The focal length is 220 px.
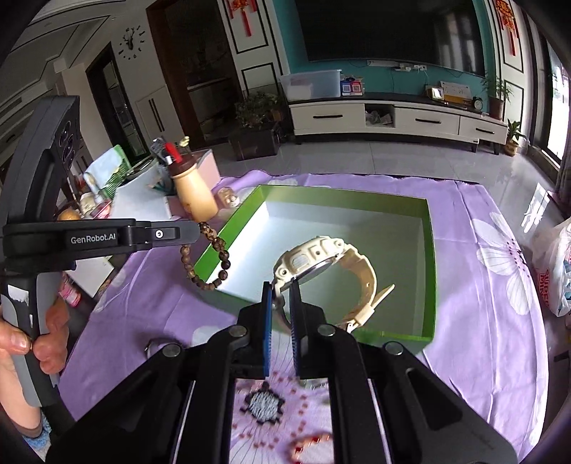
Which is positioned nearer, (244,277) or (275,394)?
(275,394)

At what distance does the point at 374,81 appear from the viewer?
4.830 ft

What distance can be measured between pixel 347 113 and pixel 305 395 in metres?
1.79

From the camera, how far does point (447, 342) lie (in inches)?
7.19

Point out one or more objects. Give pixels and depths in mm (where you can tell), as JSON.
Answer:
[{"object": "red-and-pink bracelet", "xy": [311, 443]}, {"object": "plastic bag", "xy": [557, 271]}, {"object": "cream wristwatch", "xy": [321, 261], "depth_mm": 121}]

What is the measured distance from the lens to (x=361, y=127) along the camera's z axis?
1548mm

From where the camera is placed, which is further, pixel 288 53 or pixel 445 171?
pixel 288 53

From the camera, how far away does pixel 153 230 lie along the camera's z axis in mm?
130

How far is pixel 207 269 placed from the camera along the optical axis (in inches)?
11.17

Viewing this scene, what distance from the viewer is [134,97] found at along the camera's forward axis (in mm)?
2038

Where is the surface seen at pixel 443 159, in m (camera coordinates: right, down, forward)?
(1.253, -0.571, 1.301)

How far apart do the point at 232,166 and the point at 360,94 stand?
4.087 feet

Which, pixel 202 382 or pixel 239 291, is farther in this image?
pixel 239 291

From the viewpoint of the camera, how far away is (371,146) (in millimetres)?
1575

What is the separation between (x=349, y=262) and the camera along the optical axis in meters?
0.15

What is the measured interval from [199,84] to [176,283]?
3.29 meters

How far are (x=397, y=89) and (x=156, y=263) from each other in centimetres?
213.4

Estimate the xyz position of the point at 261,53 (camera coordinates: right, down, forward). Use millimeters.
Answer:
(-190, -1627, 1507)
